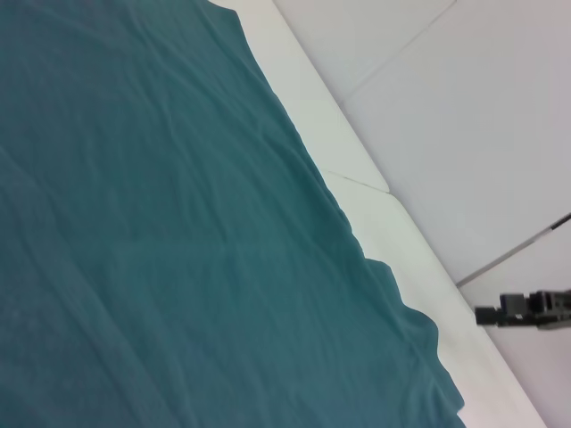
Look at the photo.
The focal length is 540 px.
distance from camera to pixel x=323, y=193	61.3 centimetres.
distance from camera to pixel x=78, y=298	27.7 centimetres.
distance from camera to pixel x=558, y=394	74.8 centimetres.
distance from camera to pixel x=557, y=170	76.3 centimetres.
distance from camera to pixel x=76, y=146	34.9 centimetres.
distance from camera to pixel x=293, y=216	53.2 centimetres.
